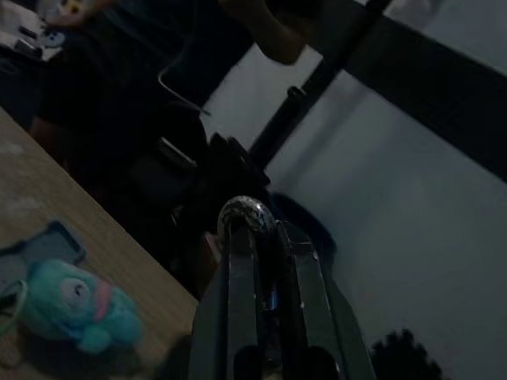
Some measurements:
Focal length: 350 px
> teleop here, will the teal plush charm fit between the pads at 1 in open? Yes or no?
no
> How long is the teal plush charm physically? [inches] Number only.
3.6
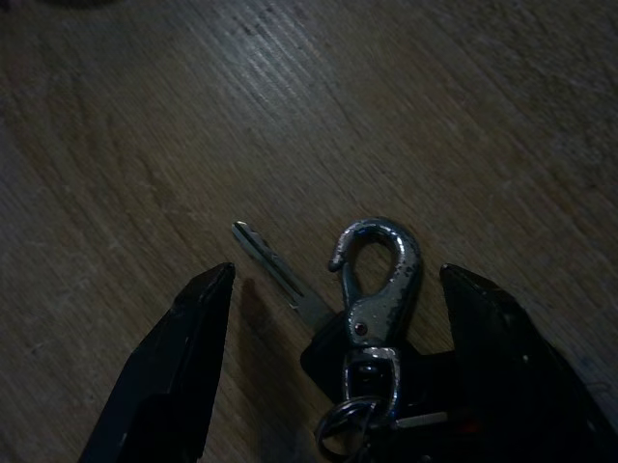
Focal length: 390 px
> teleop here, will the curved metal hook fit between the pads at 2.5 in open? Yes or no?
yes
